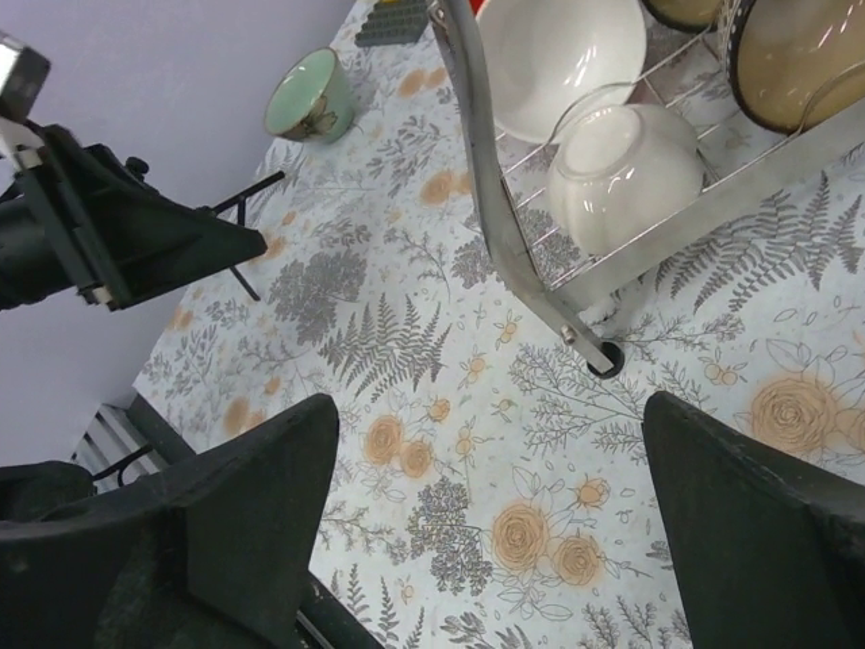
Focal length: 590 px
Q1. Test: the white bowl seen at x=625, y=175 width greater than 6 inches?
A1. no

